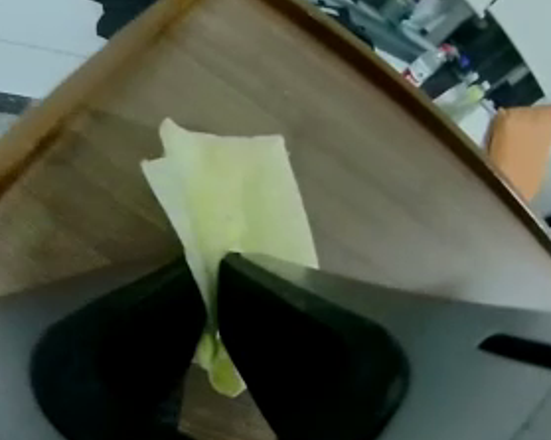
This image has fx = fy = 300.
Checking: how far is point (x=465, y=115) from my camera right now?
[A] 2040 mm
[B] 935 mm
[C] 3013 mm
[D] 1381 mm
[B] 935 mm
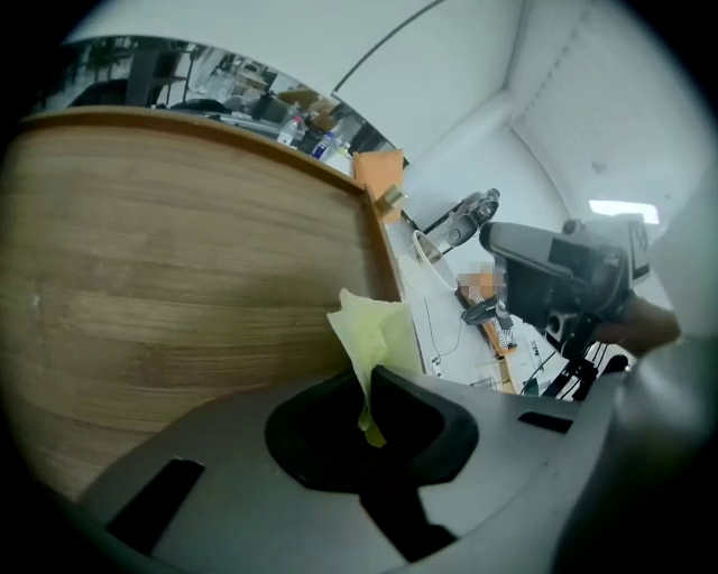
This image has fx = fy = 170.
Checking: how far is the cloth seen at (x=376, y=338) from my camera right now?
[A] 69 mm
[B] 111 mm
[B] 111 mm
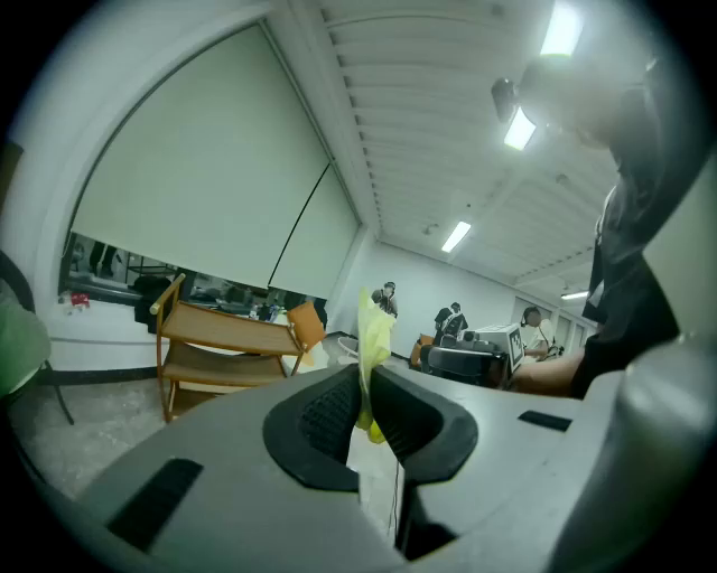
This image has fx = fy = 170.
Checking: how far is the shelf seen at (x=219, y=336) from my camera right now?
[A] 595 mm
[B] 313 mm
[A] 595 mm
